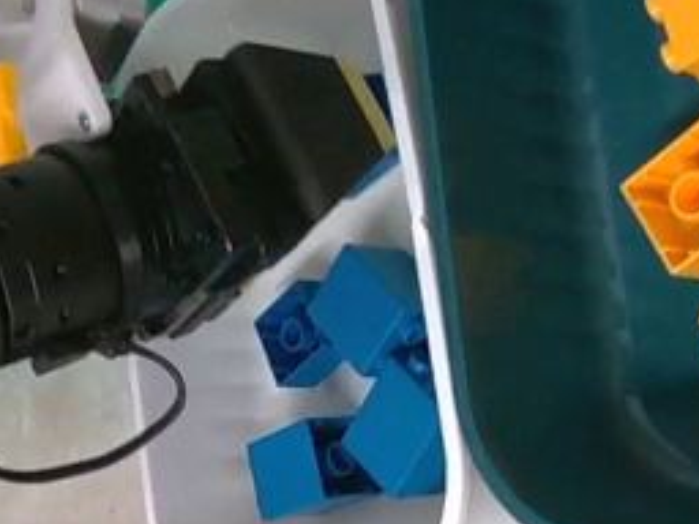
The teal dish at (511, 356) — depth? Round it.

13 in from the camera.

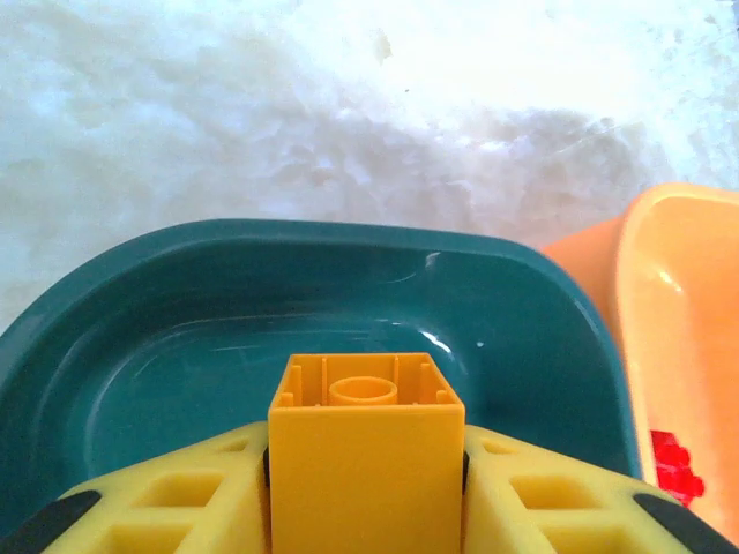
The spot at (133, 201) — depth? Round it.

6 in from the camera.

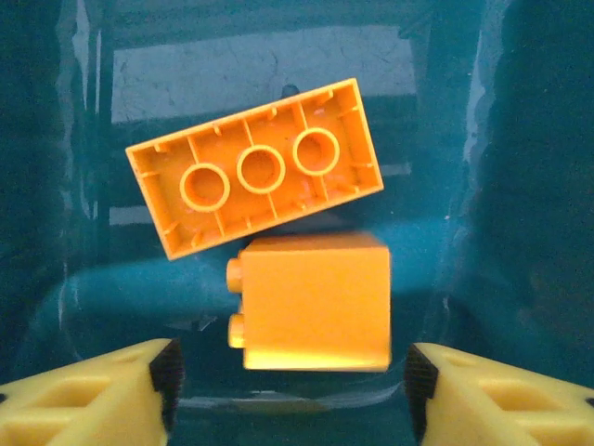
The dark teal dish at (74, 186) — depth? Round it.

4 in from the camera.

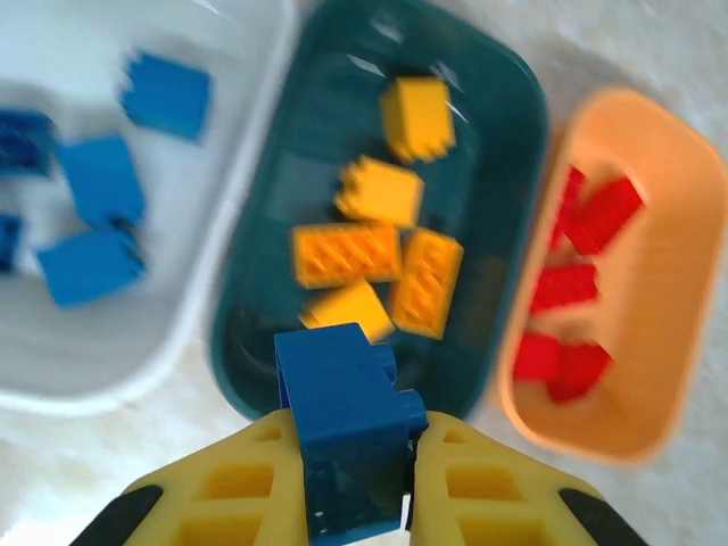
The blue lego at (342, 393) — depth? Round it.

3 in from the camera.

